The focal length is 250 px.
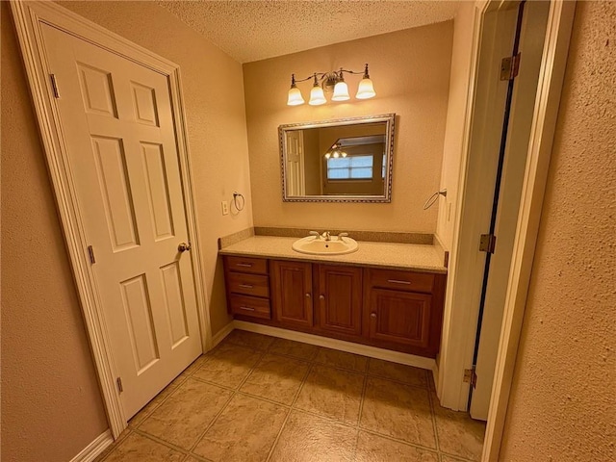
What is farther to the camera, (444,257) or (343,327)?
(343,327)

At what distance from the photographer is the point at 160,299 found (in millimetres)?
1607

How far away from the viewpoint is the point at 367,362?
1.90m

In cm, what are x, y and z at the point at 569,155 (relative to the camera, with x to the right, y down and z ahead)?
(51, -15, 49)

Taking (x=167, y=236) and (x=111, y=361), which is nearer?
(x=111, y=361)

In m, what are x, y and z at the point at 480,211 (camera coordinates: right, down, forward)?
(0.84, -0.10, 1.21)

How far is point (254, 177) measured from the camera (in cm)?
241

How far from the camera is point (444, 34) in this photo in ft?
5.69

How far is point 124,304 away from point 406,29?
8.44ft

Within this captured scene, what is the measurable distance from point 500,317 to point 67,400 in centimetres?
213

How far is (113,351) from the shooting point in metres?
1.32

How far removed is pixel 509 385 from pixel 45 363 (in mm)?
1732

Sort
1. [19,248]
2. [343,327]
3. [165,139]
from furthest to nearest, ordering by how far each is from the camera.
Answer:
[343,327], [165,139], [19,248]

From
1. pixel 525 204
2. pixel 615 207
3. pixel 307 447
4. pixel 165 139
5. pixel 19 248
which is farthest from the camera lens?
pixel 165 139

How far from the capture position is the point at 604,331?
40 centimetres

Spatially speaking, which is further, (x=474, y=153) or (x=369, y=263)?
(x=369, y=263)

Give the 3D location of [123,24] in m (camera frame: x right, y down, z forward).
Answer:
(-0.96, -1.08, 1.31)

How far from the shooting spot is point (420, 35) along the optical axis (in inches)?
70.1

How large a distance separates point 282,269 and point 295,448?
3.49ft

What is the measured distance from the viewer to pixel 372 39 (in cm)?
188

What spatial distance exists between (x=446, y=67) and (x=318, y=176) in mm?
1204

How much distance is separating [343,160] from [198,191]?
1.18 m

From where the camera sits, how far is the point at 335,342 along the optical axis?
2.05 m
